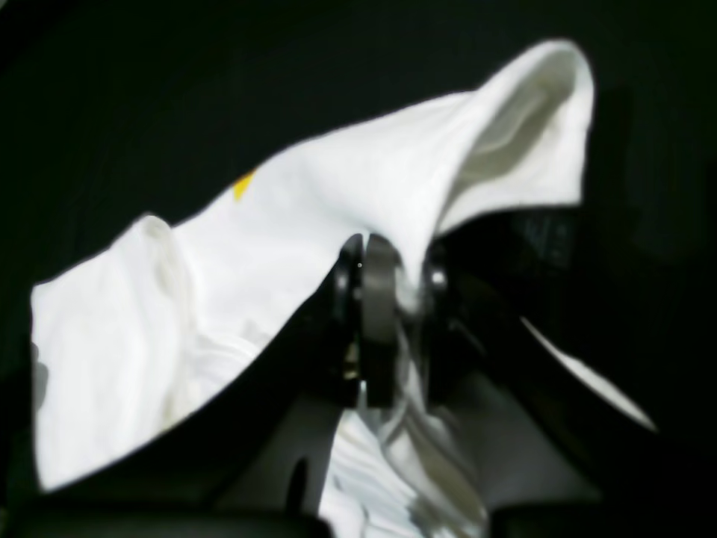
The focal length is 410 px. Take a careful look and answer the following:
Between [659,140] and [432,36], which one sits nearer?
[659,140]

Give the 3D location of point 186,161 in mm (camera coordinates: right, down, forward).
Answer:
(-132, -83, 334)

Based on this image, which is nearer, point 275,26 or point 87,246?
point 275,26

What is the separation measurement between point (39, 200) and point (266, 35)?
0.364 m

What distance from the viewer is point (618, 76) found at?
168 mm

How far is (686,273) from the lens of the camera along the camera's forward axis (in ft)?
0.485

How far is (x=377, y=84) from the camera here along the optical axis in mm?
236

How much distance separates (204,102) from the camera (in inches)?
12.89

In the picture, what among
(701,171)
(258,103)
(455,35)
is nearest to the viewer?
(701,171)

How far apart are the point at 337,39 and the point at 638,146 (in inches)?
7.27

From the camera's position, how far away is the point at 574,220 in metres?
0.170

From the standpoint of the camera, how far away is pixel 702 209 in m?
0.147

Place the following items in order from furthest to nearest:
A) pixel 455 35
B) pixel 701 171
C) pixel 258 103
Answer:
pixel 258 103
pixel 455 35
pixel 701 171

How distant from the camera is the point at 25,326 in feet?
1.541

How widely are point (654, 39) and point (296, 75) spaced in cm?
20.1

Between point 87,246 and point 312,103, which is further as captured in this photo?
point 87,246

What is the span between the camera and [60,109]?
49.0 centimetres

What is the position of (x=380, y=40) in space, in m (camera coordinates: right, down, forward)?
(0.014, -0.133, 0.238)

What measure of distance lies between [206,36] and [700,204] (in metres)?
0.348

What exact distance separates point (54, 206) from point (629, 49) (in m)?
0.532

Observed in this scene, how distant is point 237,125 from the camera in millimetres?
302

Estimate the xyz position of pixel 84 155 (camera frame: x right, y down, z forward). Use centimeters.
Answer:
(-27.2, -11.4, 43.9)
